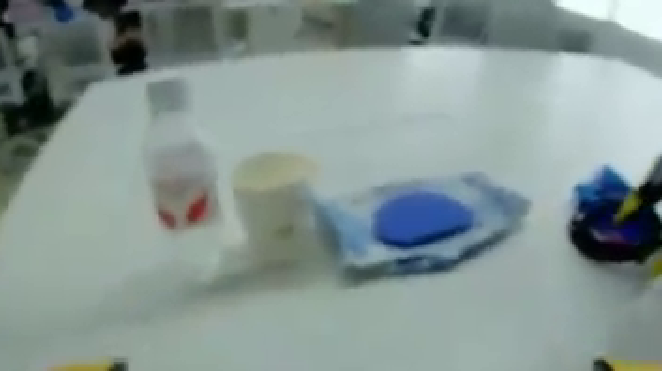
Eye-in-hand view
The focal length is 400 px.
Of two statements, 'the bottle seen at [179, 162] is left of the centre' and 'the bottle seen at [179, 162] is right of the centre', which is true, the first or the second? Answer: The first.
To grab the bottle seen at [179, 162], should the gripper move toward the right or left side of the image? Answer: Left.
